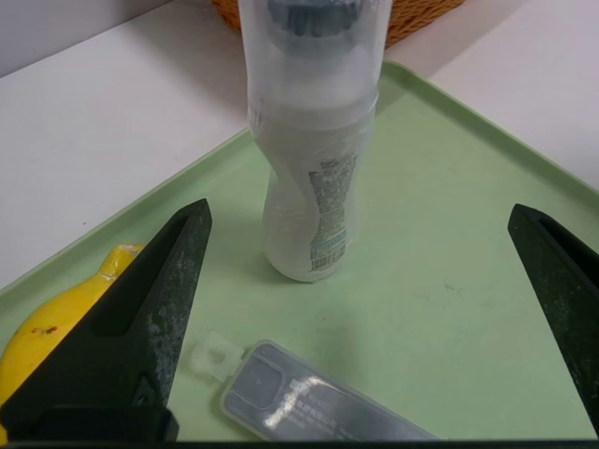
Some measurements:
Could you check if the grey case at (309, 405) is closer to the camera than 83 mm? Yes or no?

No

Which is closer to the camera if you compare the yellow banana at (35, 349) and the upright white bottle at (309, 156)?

upright white bottle

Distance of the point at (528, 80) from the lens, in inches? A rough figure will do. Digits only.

12

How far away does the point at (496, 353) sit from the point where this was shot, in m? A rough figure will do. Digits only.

0.19

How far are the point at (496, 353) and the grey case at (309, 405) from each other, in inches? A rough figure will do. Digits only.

4

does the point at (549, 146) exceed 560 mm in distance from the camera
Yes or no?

No

